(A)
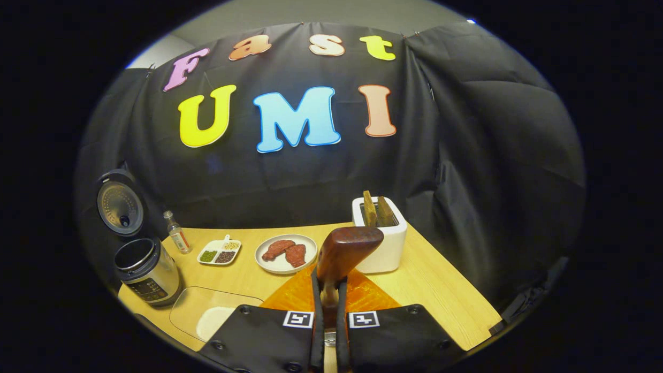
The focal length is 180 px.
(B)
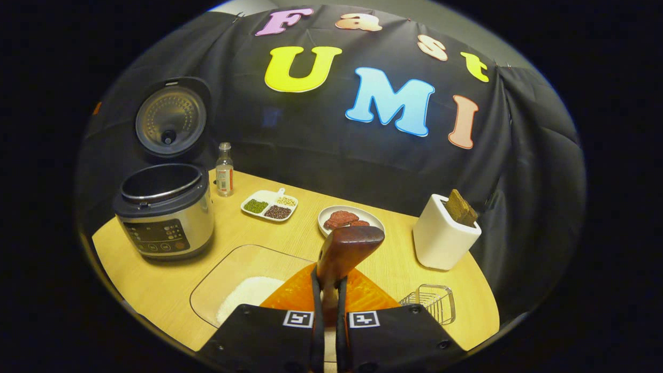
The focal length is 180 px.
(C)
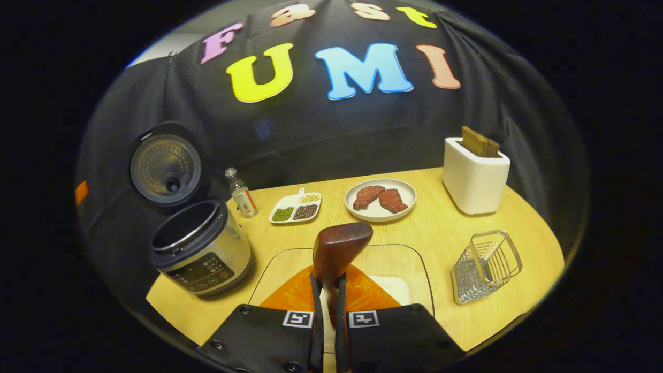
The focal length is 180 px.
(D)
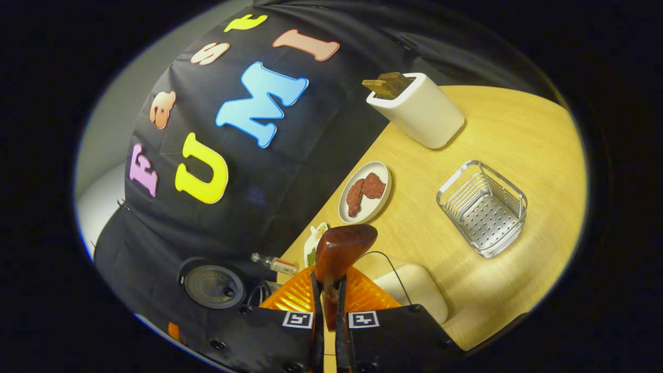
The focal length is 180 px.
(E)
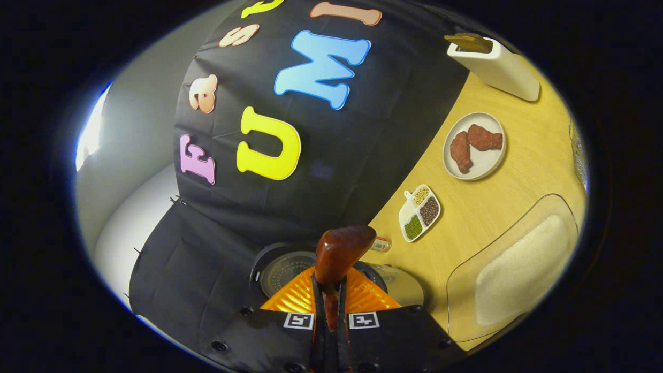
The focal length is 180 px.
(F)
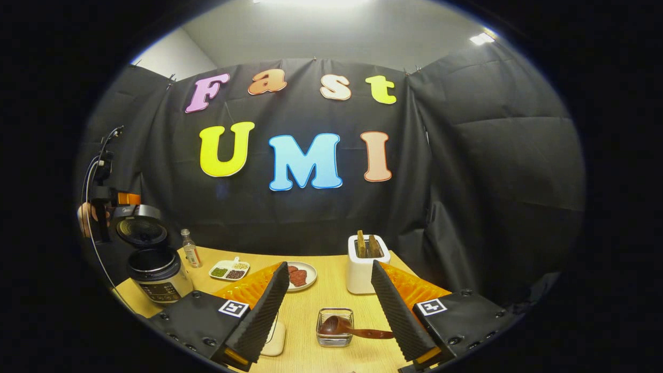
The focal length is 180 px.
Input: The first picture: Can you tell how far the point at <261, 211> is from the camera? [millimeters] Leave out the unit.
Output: 769
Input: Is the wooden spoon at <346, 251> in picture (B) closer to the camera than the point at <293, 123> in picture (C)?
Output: Yes.
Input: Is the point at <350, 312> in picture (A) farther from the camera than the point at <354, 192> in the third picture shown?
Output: No.
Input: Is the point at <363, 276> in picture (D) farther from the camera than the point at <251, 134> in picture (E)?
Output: No.
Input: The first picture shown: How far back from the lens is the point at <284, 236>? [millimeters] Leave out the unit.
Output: 578
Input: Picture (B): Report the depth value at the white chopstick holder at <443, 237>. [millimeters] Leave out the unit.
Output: 323
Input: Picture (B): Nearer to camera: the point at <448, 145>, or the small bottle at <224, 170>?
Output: small bottle at <224, 170>
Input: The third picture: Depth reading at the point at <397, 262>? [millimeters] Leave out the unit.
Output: 281
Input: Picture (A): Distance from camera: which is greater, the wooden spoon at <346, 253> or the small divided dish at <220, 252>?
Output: small divided dish
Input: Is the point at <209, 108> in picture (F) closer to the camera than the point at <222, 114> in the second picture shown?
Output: No.
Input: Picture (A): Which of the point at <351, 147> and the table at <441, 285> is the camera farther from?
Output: point at <351, 147>
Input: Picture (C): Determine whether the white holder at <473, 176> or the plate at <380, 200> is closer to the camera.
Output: white holder
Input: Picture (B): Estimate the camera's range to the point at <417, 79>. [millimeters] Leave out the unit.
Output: 584
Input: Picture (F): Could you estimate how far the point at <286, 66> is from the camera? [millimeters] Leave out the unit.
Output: 863
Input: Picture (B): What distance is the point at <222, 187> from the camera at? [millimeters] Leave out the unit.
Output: 495
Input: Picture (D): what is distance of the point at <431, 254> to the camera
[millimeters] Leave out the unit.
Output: 227
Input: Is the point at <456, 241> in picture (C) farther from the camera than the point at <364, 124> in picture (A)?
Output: No.
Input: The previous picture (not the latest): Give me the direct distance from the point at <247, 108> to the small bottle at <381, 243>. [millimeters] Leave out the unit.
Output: 832
